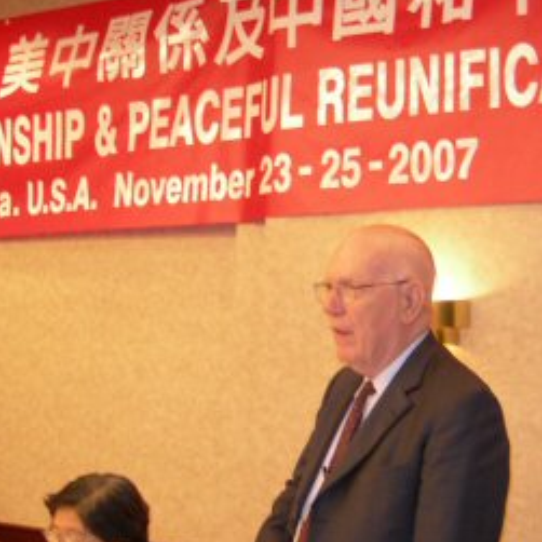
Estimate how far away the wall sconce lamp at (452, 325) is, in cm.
363.7
